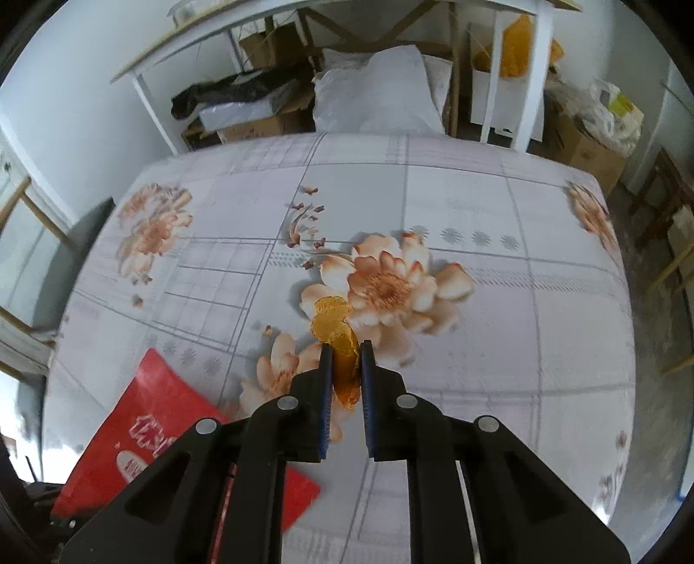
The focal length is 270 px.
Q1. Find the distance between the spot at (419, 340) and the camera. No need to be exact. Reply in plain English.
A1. From where the picture was taken, the spot at (419, 340) is about 16 cm away.

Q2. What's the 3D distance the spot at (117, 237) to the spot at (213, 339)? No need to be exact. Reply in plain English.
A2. A straight line from the spot at (117, 237) to the spot at (213, 339) would be 28 cm long.

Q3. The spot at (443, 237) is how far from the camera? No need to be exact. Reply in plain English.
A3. The depth of the spot at (443, 237) is 19 cm.

